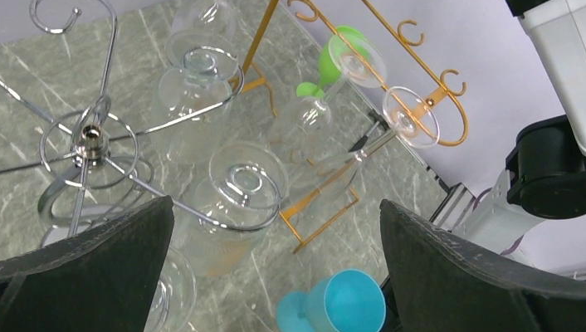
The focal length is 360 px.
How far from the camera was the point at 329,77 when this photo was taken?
0.714m

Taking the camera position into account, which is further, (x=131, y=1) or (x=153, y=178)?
(x=131, y=1)

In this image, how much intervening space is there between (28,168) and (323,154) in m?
0.493

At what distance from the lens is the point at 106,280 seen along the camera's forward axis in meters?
0.096

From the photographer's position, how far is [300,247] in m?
0.616

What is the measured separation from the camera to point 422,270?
101 mm

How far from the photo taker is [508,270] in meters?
0.078

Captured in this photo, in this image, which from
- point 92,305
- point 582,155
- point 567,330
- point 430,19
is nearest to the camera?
point 567,330

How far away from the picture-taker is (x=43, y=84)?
1.826ft

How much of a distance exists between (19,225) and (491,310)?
1.842 ft

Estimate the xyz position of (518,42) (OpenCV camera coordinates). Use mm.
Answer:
(408, -223, 644)

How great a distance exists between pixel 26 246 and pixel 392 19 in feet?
2.532

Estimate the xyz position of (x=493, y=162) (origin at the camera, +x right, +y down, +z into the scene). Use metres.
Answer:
(0.443, -0.008, 0.790)

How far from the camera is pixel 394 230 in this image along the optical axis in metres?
0.128

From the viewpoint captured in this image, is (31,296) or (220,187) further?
(220,187)

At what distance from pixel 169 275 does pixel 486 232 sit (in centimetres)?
44.2

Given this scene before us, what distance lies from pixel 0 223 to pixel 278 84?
20.83 inches

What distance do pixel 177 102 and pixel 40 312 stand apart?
23.3 centimetres

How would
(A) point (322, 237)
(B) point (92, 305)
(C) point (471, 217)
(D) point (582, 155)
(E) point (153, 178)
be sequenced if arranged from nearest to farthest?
(B) point (92, 305) → (D) point (582, 155) → (C) point (471, 217) → (E) point (153, 178) → (A) point (322, 237)

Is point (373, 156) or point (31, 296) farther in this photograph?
point (373, 156)

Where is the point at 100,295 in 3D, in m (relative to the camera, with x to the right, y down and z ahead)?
(-0.050, 0.034, 0.093)

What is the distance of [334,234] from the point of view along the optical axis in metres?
0.656

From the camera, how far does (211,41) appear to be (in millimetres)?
287
